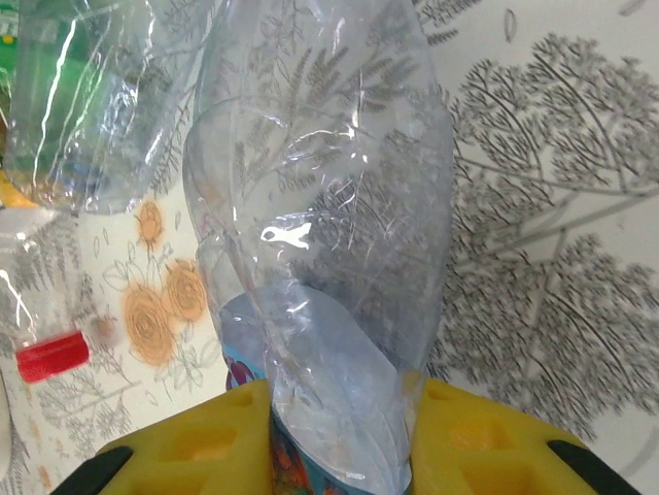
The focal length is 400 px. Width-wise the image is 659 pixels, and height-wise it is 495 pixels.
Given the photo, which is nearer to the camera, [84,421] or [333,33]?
[333,33]

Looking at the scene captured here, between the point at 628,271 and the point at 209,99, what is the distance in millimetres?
152

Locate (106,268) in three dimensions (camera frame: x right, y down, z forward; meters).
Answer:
(-0.128, 0.012, 0.226)

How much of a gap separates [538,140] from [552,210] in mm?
19

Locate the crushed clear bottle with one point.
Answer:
[319, 206]

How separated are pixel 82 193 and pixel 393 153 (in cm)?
15.0

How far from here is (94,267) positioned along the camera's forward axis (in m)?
0.234

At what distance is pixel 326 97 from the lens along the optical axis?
0.434 ft

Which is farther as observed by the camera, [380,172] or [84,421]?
[84,421]

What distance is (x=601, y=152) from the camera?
9.7cm

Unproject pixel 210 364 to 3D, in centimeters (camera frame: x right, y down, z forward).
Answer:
(-5.8, 5.6, 19.0)

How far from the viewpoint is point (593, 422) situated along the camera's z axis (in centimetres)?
10.7

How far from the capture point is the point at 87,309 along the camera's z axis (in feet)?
0.809

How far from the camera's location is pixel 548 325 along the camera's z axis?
0.109m

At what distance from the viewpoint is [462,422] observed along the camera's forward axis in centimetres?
7.1

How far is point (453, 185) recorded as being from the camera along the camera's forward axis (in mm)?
117

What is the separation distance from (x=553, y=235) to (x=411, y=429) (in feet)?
0.219

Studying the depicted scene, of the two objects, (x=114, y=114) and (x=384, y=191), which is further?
(x=114, y=114)
